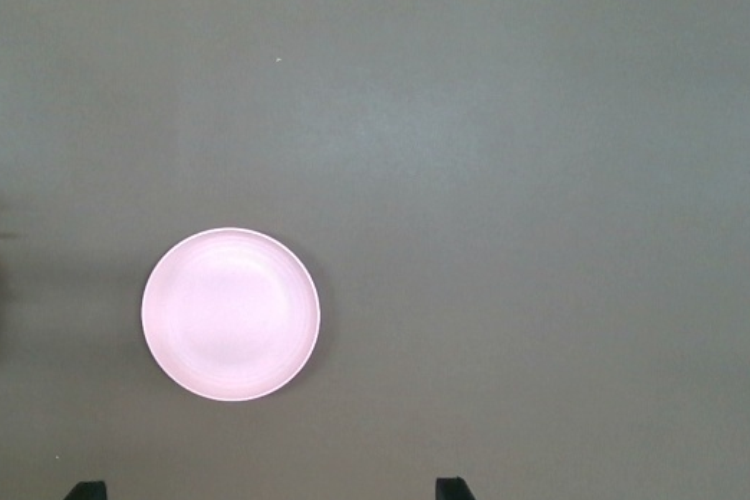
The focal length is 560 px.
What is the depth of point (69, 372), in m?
0.648
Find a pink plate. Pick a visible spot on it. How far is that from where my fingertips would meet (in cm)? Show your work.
Where the fingertips would meet: at (272, 490), depth ≈ 16.4 cm
Pink plate: at (230, 299), depth ≈ 63.3 cm
Ahead = object depth − fingertip depth = 63.3 − 16.4 = 46.9 cm
Right of the fingertips ≈ -7.9 cm
Down from the fingertips ≈ -4.7 cm
Distance = √(ahead² + right² + down²) = √(46.9² + (-7.9)² + (-4.7)²) = 47.8 cm
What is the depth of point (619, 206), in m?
0.639
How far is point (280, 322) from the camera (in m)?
0.640
